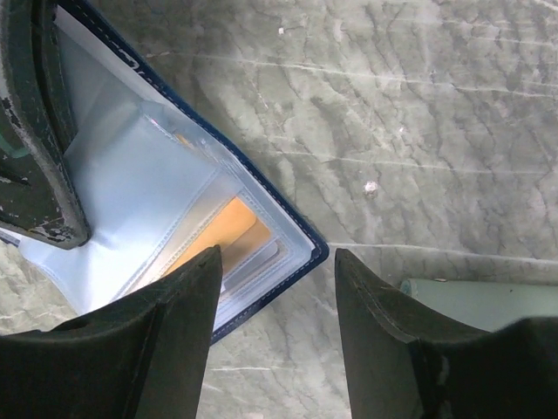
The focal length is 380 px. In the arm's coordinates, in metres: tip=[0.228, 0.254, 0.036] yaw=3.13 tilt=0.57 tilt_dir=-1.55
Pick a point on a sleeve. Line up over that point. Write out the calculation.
Sleeve: pixel (229, 225)
Where the gripper would land: (278, 236)
Offset right in the image ≈ -0.020 m
Offset up in the image ≈ 0.009 m
Image right, in the arm's axes = (cos(yaw), sin(yaw)) = (cos(3.13), sin(3.13)) = (-1.000, 0.012)
Image up, in the arm's axes = (-sin(yaw), cos(yaw)) = (-0.012, -1.000)
Move = offset right * image right + offset up * image up = -0.020 * (-1.000, 0.012) + 0.009 * (-0.012, -1.000) = (0.020, -0.009) m
Target = tip + move = (0.228, 0.254) + (0.020, -0.009) = (0.248, 0.245) m
Distance to move = sqrt(0.020^2 + (-0.009)^2) = 0.022 m
Lined up before moving (within 0.02 m)? 0.022 >= 0.02, so no
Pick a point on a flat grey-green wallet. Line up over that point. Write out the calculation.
Flat grey-green wallet: pixel (515, 301)
Where the gripper would land: (278, 236)
Offset right in the image ≈ 0.106 m
Offset up in the image ≈ -0.028 m
Image right, in the arm's axes = (cos(yaw), sin(yaw)) = (cos(3.13), sin(3.13)) = (-1.000, 0.012)
Image up, in the arm's axes = (-sin(yaw), cos(yaw)) = (-0.012, -1.000)
Move = offset right * image right + offset up * image up = 0.106 * (-1.000, 0.012) + (-0.028) * (-0.012, -1.000) = (-0.106, 0.029) m
Target = tip + move = (0.228, 0.254) + (-0.106, 0.029) = (0.122, 0.283) m
Distance to move = sqrt((-0.106)^2 + 0.029^2) = 0.110 m
Lined up before moving (within 0.02 m)? 0.110 >= 0.02, so no
